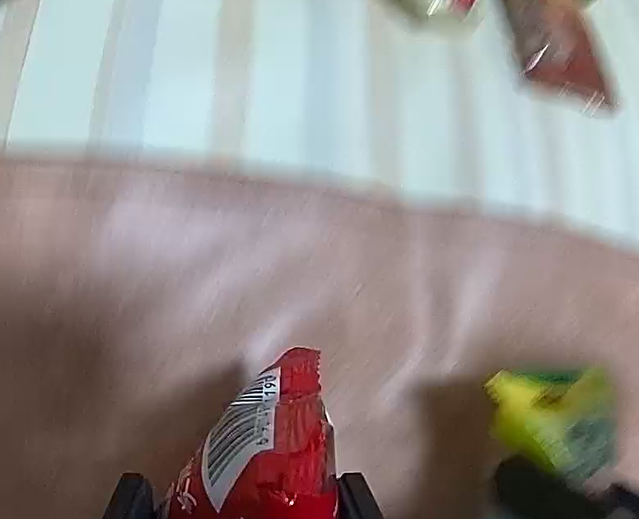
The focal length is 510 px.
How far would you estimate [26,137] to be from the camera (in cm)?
15.4

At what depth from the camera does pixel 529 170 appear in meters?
0.222

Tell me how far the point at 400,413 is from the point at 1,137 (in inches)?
7.11

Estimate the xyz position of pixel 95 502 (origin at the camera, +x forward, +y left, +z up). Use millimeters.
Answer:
(147, 77, -83)

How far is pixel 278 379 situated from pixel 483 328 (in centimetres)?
12.4

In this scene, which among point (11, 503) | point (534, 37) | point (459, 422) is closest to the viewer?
point (11, 503)

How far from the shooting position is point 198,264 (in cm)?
16.6

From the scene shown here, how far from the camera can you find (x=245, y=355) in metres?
0.173

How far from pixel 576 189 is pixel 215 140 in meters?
0.176

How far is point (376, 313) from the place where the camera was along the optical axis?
186mm

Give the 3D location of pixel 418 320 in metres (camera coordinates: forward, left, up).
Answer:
(0.193, -0.039, -0.023)

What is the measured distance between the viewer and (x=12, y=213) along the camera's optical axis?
0.480 ft

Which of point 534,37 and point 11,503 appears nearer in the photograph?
point 11,503

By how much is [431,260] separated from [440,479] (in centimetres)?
8.9

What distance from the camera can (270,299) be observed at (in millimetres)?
173

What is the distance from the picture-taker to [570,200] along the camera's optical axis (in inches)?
9.03

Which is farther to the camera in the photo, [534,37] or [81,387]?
[534,37]

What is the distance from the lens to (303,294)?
17.7 cm

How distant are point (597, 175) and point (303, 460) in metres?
0.231

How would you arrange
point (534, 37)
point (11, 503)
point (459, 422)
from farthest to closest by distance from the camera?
point (534, 37)
point (459, 422)
point (11, 503)

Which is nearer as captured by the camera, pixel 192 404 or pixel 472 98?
pixel 192 404

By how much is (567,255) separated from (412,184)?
0.088m

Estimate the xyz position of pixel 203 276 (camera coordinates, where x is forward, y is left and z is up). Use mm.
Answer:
(166, 39, -5)
